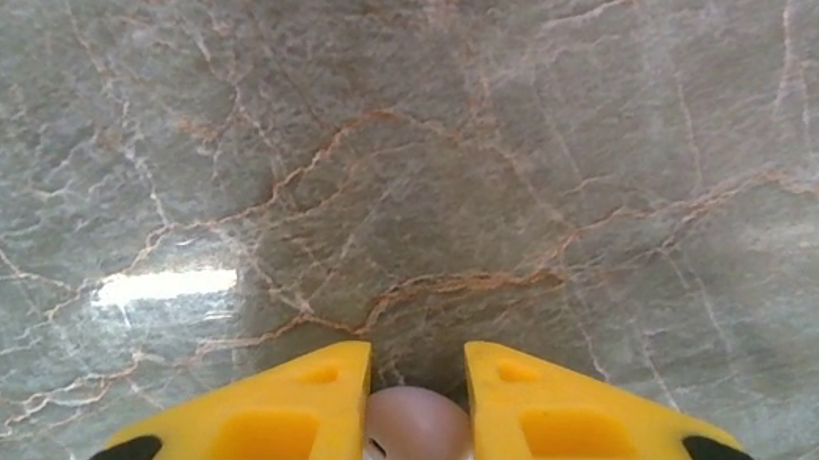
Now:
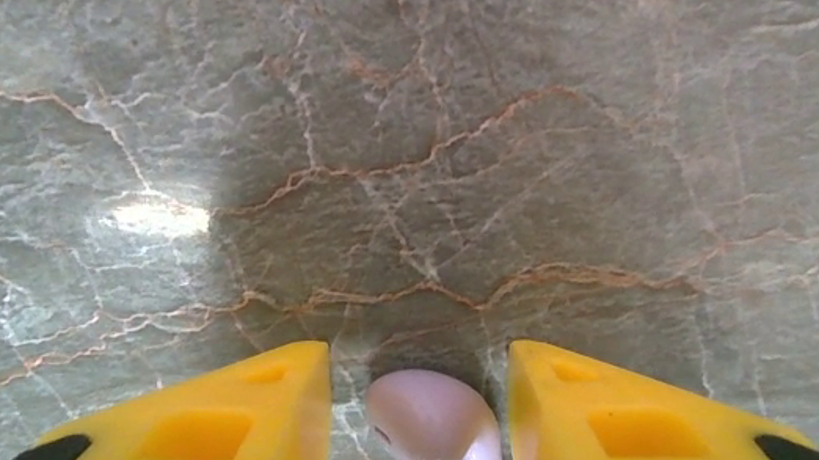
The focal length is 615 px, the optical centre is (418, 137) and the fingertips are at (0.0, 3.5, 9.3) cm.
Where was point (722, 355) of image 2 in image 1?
[606, 338]
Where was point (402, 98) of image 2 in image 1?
[232, 146]
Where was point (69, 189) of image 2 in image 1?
out of view
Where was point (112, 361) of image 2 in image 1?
[22, 445]
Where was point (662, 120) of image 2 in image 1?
[482, 124]
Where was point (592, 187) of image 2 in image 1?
[433, 198]
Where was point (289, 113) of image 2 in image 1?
[132, 178]
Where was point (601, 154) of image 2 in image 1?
[434, 166]
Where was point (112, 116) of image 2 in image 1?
out of view
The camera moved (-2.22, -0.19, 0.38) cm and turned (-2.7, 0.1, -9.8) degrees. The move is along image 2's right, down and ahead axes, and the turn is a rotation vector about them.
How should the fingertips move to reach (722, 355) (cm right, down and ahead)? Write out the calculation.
In image 1: (606, 338)
Lens distortion: small
Corrected for the turn = (606, 338) rotated by (2.7, -0.1, 9.8) degrees = (568, 335)
Shift in x = 568 - 722 = -154 px
Pixels from centre = 568 - 418 = 150 px
Depth = (focal length * move right - pixels from centre * move ahead) / shift = (615 * (-2.22) - 150 * 0.38) / (-154) = (-1365.3 - 57) / (-154) = -1422.3 / (-154) = 9.2 cm
Right of the camera = (x - centre x) * depth / focal length = (722 - 418) * 9.2 / 615 = 4.5 cm
Down from the camera = (y - centre y) * depth / focal length = (355 - 137) * 9.2 / 615 = 3.3 cm
Offset = (right, down, depth) - fingertips = (4.5, 3.3, 9.2) - (0.0, 3.5, 9.3) = (4.5, -0.2, -0.1) cm
Between the fingers? maybe
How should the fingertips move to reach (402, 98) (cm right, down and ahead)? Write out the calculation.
In image 1: (232, 146)
Lens distortion: small
Corrected for the turn = (232, 146) rotated by (2.7, -0.1, 9.8) degrees = (234, 85)
Shift in x = 234 - 402 = -168 px
Pixels from centre = 234 - 418 = -184 px
Depth = (focal length * move right - pixels from centre * move ahead) / shift = (615 * (-2.22) - (-184) * 0.38) / (-168) = (-1365.3 - (-69.92)) / (-168) = -1295.38 / (-168) = 7.7 cm
Right of the camera = (x - centre x) * depth / focal length = (402 - 418) * 7.7 / 615 = -0.2 cm
Down from the camera = (y - centre y) * depth / focal length = (98 - 137) * 7.7 / 615 = -0.5 cm
Offset = (right, down, depth) - fingertips = (-0.2, -0.5, 7.7) - (0.0, 3.5, 9.3) = (-0.2, -4.0, -1.6) cm
Between the fingers? no
